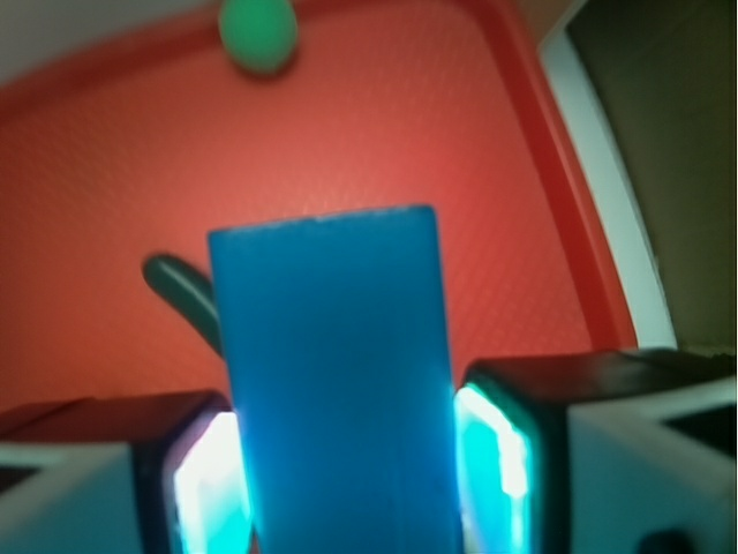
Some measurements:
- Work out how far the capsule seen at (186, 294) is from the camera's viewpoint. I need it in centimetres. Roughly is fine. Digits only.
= 18
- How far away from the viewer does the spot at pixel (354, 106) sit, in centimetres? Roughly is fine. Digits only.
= 22
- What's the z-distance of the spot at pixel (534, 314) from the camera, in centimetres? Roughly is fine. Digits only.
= 21
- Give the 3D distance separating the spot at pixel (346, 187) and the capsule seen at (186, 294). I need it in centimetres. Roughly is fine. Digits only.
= 10
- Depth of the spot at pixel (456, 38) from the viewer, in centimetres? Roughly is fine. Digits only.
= 22
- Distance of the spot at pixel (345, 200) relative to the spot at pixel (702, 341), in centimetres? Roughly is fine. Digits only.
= 23
